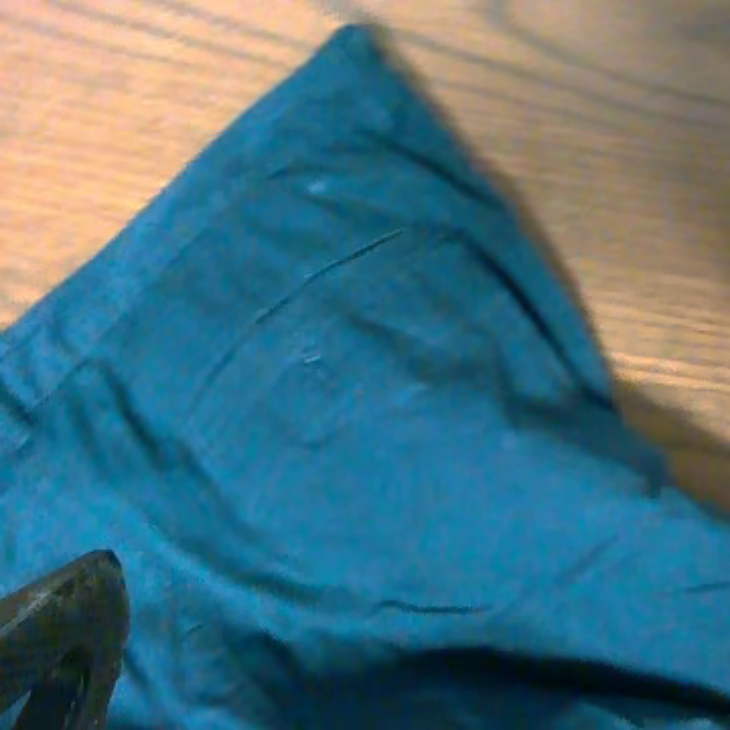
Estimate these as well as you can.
left/right distance from the fingertips to the garment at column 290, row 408 -> Left by 5.9 centimetres.
Along the approach axis only, how far from the fingertips to the garment? -> 14.7 centimetres.
